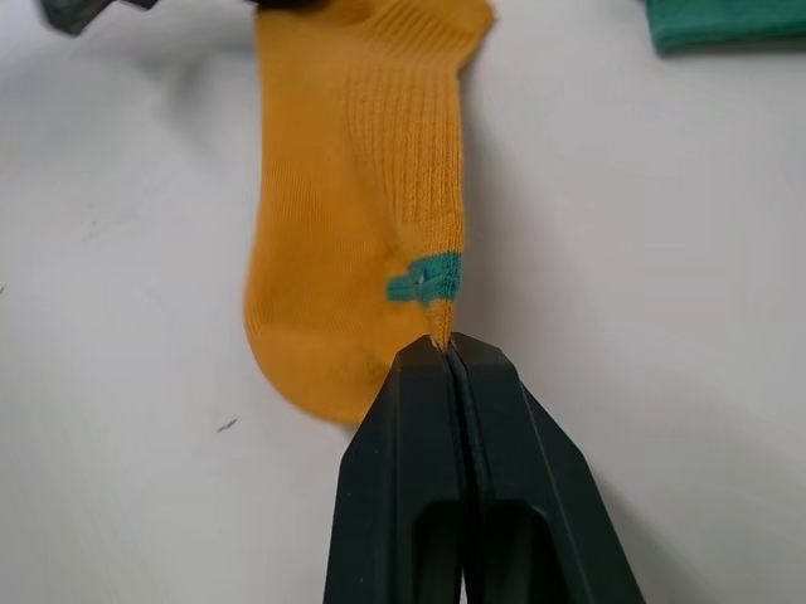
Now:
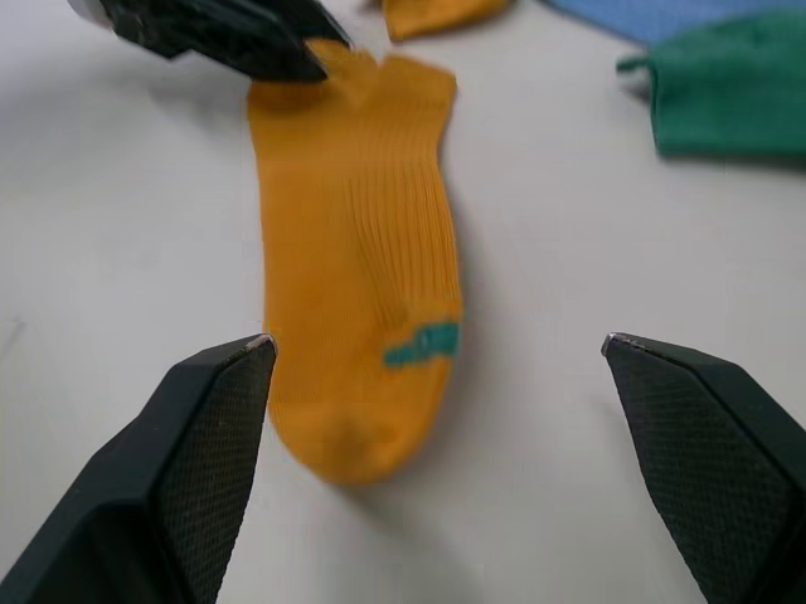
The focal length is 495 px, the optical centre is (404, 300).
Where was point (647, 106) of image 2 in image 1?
[644, 2]
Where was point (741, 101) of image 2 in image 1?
out of view
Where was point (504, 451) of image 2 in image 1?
hidden
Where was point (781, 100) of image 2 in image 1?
out of view
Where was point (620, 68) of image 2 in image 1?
out of view
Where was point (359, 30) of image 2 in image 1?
out of view
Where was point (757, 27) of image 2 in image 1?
out of view
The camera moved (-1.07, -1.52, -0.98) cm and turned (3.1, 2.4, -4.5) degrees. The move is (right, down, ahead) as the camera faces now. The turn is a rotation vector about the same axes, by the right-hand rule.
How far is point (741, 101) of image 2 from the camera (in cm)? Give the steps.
In image 1: out of view, so can't triangulate
Estimated depth ≈ 18.4 cm
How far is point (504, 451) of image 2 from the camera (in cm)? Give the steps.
In image 1: hidden, so can't triangulate
Estimated depth ≈ 12.9 cm
